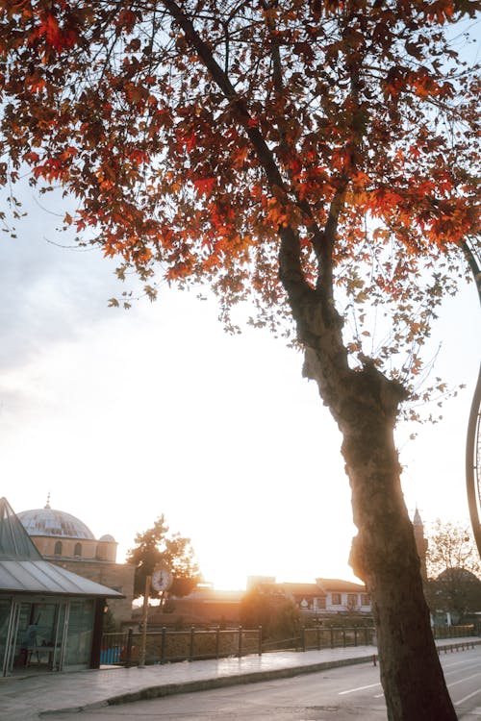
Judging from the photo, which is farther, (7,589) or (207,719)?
(7,589)

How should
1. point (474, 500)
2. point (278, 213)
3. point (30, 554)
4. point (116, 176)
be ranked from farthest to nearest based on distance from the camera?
point (30, 554) → point (116, 176) → point (278, 213) → point (474, 500)

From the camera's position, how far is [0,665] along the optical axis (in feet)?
53.3

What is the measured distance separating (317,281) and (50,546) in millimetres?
58694

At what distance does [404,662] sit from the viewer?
17.4 ft

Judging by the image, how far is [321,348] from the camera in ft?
22.7

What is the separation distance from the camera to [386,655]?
214 inches

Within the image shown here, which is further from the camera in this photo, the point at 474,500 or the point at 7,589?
the point at 7,589

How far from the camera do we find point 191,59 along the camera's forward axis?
927cm

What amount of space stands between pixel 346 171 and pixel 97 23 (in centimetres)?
401

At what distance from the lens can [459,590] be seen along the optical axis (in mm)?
68062

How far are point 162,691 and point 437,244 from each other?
474 inches

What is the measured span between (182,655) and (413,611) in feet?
67.7

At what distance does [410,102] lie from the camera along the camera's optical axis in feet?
28.3

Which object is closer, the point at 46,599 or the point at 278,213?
the point at 278,213

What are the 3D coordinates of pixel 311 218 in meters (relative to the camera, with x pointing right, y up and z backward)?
(0.95, 1.91, -7.87)

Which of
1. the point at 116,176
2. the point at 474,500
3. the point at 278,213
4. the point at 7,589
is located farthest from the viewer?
the point at 7,589

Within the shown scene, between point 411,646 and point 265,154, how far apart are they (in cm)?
615

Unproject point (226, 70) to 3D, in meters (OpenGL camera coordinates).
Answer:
(-0.20, 4.13, -8.33)

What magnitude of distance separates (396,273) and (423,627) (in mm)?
7670

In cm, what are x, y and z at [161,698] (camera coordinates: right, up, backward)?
(-186, -790, -1366)

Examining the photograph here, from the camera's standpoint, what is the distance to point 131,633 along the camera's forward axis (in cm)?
1981

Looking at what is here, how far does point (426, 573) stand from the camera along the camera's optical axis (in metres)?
66.2
